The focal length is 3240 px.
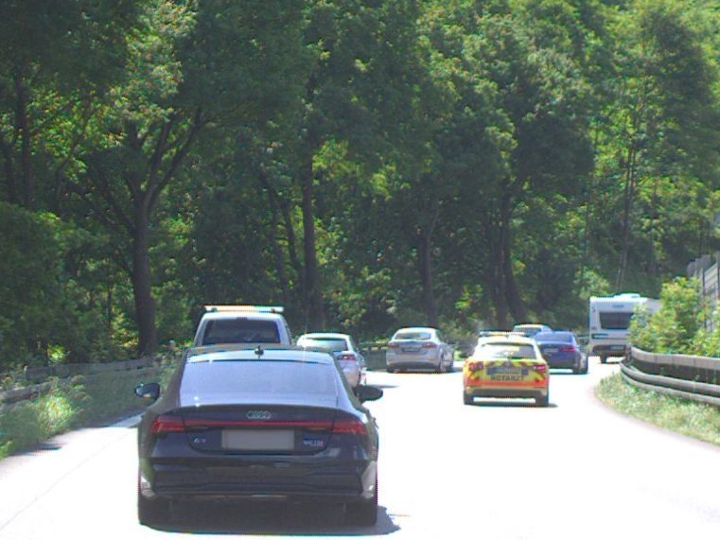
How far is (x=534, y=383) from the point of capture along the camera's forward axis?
67205 millimetres

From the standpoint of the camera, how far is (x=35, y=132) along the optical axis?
259 feet

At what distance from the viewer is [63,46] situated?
72.2 meters

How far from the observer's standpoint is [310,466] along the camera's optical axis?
23743 millimetres

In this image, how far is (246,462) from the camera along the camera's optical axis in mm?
23797

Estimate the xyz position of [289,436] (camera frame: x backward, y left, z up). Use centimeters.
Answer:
(-2389, 52, -122)

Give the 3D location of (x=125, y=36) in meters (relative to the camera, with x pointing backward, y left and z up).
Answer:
(-69.97, 5.06, 5.01)

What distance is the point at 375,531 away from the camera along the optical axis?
24.4 meters

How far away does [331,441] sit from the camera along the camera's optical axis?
2400cm

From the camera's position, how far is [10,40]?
241 ft

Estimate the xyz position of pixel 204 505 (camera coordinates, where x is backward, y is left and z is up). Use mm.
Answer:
(-24134, 1157, -1744)

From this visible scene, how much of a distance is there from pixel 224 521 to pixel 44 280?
38427mm

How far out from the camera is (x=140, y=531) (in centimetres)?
2399
